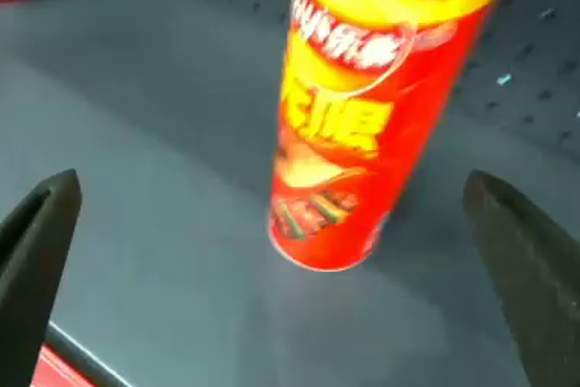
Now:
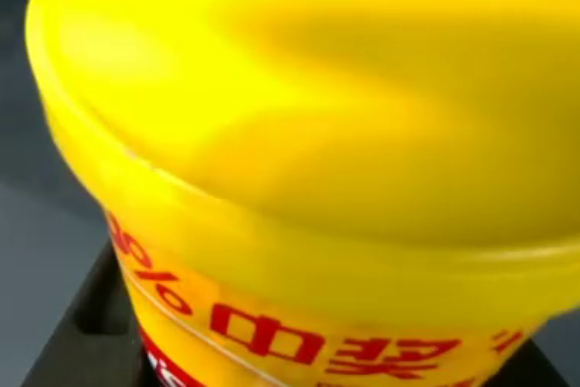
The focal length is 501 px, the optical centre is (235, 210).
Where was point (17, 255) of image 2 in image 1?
[84, 155]
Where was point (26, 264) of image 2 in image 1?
[90, 163]
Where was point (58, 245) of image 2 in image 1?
[117, 151]
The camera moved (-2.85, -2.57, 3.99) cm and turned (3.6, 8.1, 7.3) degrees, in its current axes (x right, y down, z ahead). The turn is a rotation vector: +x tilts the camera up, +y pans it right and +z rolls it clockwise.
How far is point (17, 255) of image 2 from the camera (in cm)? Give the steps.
In image 1: (84, 155)
Lens distortion: small
Corrected for the turn = (84, 155) rotated by (-3.6, -8.1, -7.3) degrees = (-1, 210)
Shift in y = 210 − 255 = -45 px
Pixels from centre = 210 − 210 = 0 px
Depth = (focal length × move down − pixels from centre × move ahead) ÷ shift = (501 × (-2.57) − 0 × 3.99) ÷ (-45) = (-1287.57 − 0) ÷ (-45) = -1287.57 ÷ (-45) = 28.6 cm
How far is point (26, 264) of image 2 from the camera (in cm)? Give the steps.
In image 1: (90, 163)
Lens distortion: small
Corrected for the turn = (90, 163) rotated by (-3.6, -8.1, -7.3) degrees = (7, 217)
Shift in y = 217 − 264 = -47 px
Pixels from centre = 217 − 210 = 7 px
Depth = (focal length × move down − pixels from centre × move ahead) ÷ shift = (501 × (-2.57) − 7 × 3.99) ÷ (-47) = (-1287.57 − 27.93) ÷ (-47) = -1315.5 ÷ (-47) = 28.0 cm
